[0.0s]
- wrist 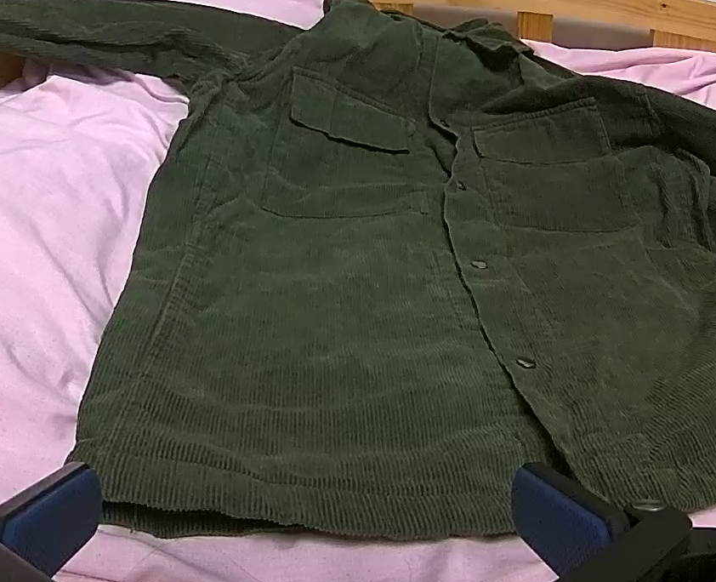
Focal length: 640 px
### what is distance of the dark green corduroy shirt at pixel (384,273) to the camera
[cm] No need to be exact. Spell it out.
forty-six centimetres

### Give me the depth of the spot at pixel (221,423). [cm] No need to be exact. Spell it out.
thirty-two centimetres

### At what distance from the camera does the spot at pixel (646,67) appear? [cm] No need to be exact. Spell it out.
seventy-six centimetres

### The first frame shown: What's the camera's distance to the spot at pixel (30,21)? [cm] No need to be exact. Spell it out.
fifty-three centimetres

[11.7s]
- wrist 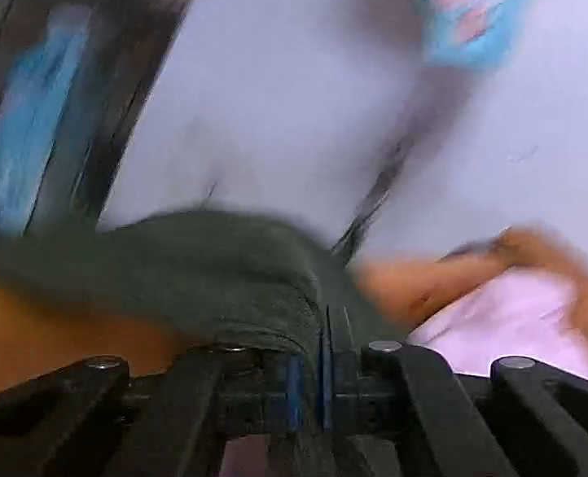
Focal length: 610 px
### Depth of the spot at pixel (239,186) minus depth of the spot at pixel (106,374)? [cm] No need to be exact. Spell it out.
seventy-three centimetres

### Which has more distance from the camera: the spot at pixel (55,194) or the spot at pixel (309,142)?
the spot at pixel (55,194)

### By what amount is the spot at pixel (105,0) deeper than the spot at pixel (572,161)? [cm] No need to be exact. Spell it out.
fifty-seven centimetres

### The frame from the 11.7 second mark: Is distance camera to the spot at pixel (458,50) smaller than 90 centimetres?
yes

